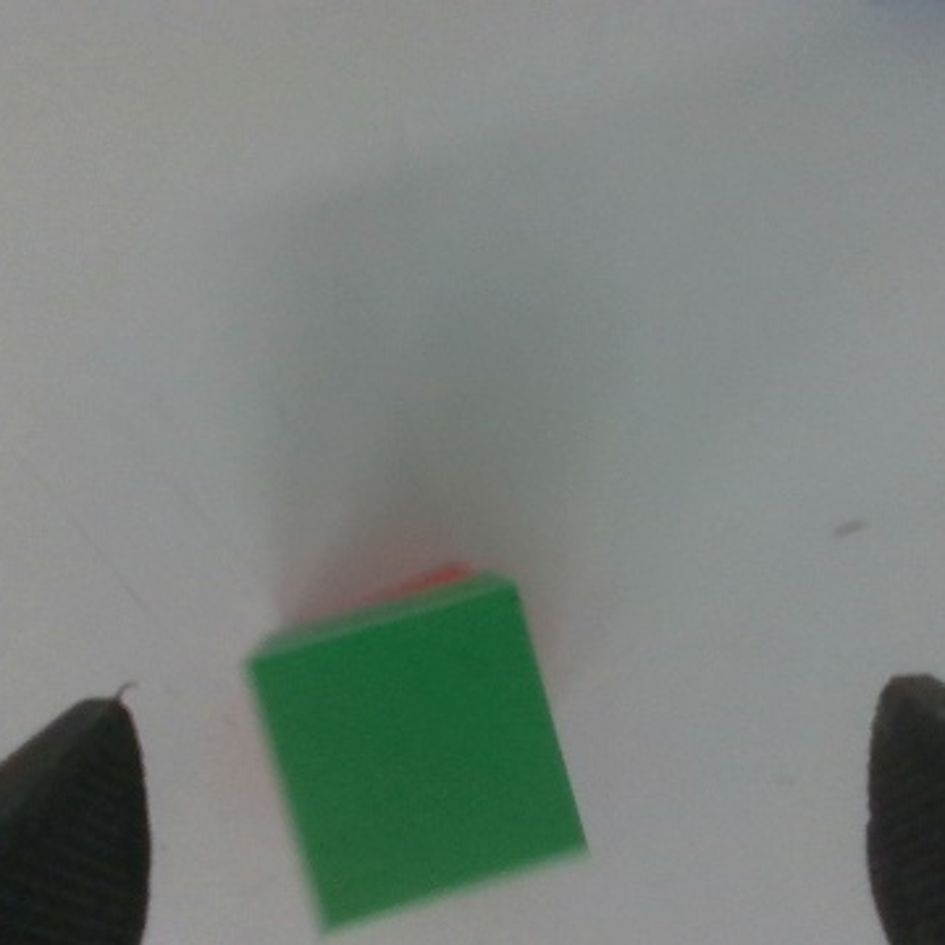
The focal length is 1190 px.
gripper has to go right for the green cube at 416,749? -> No
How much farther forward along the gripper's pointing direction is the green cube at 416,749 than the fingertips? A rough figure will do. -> 7cm forward.
